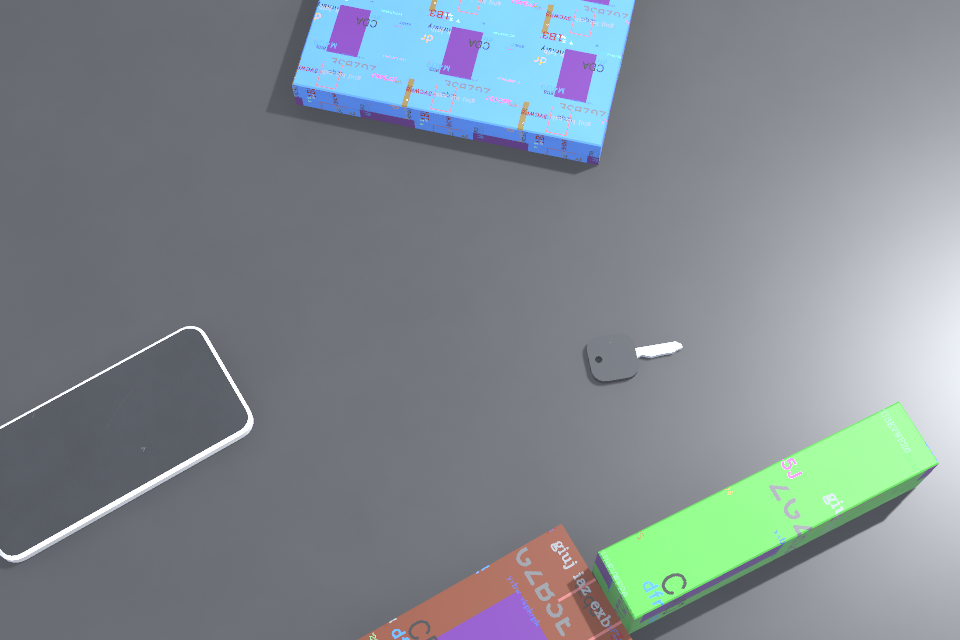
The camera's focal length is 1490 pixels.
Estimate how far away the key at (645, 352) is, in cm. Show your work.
True span ~ 5.1 cm
Edges: (589, 362), (681, 347)
Span in the image = sqrt((681 - 589)**2 + (362 - 347)**2) = 93 px
Depth = focal length * true span / span in the image = 1490 * 5.1 / 93 = 81.7 cm
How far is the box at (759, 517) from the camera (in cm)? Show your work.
True span ~ 17.9 cm
Edges: (606, 596), (920, 435)
Span in the image = sqrt((920 - 606)**2 + (596 - 435)**2) = 353 px
Depth = focal length * true span / span in the image = 1490 * 17.9 / 353 = 75.6 cm
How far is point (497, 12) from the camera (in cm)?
87.7
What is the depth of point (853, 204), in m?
0.855
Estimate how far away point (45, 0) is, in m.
0.909
